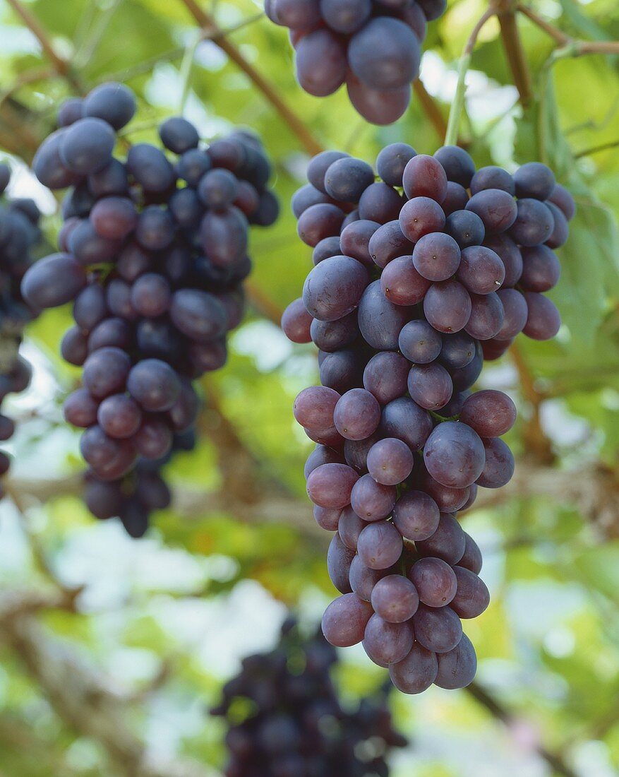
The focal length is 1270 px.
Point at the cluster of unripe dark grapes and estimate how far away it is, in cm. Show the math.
Pixel: (414, 383)
Opposite edges: (394, 683), (445, 147)
Size in pixels = √((445 − 394)² + (683 − 147)²) = 538 px
True size ≈ 17.8 cm
Distance = focal length × true size / size in pixels = 1270 × 17.8 / 538 = 42.0 cm
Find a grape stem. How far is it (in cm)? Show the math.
Pixel: (462, 79)
Opposite edges: (447, 145), (488, 8)
Size in pixels = √((488 − 447)² + (145 − 8)²) = 143 px
True size ≈ 5.3 cm
Distance = focal length × true size / size in pixels = 1270 × 5.3 / 143 = 47.1 cm
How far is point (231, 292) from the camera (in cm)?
57.9
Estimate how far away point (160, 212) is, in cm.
54.2
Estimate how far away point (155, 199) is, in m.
0.55
